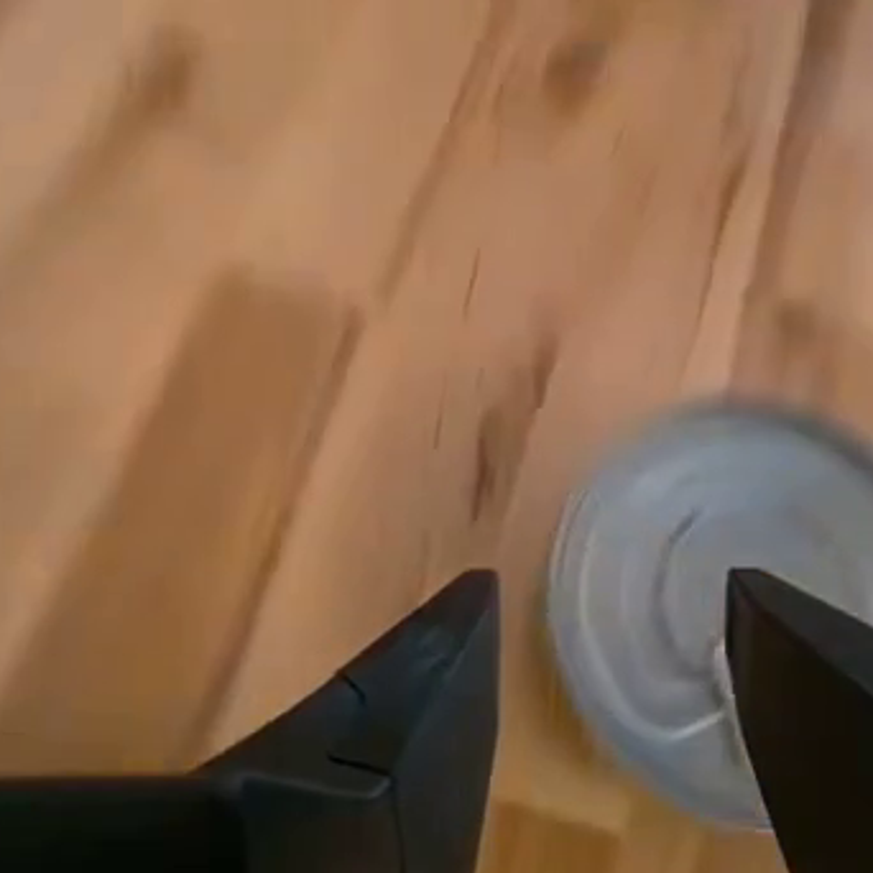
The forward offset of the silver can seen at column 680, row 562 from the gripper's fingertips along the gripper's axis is 2.2 inches.
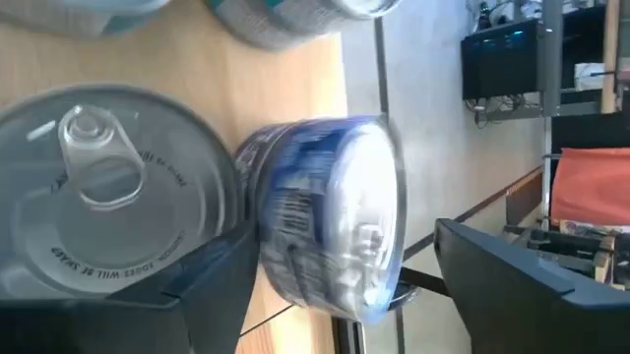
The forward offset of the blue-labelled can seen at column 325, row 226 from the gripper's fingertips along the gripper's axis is 0.5 inches.
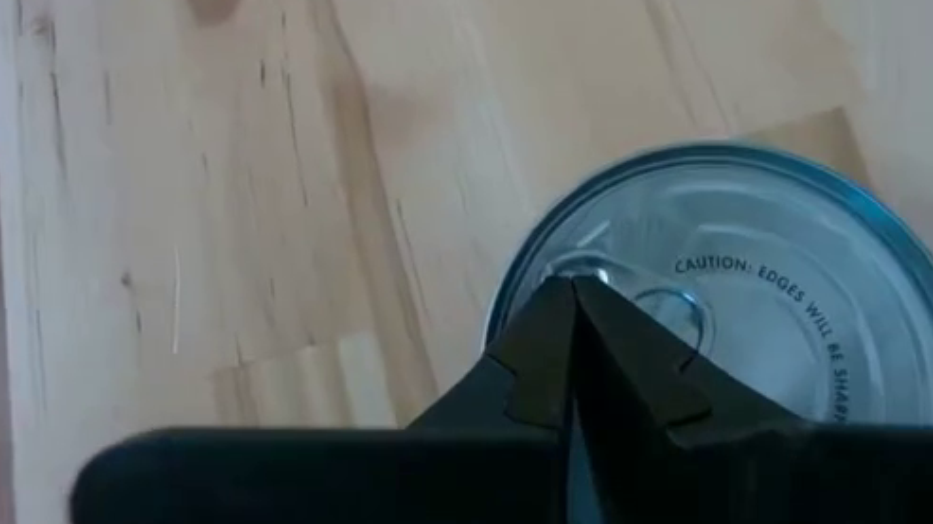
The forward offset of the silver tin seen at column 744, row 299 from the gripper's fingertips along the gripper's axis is 0.3 inches.
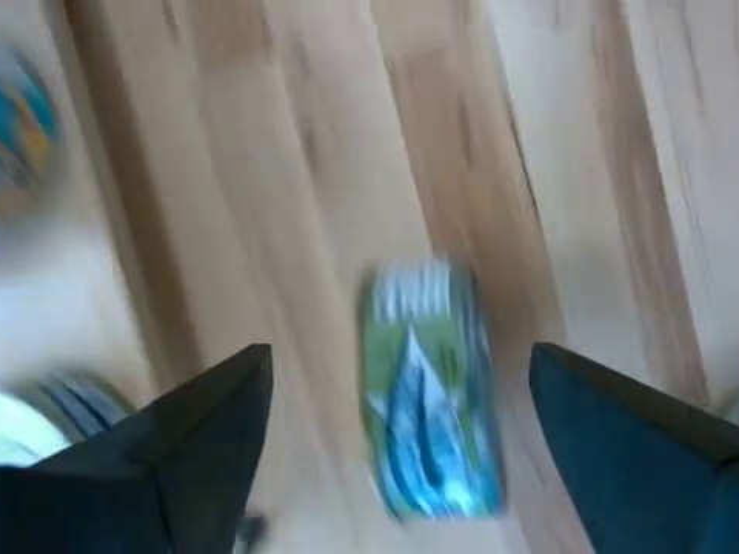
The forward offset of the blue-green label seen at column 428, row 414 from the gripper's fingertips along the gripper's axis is 1.4 inches.
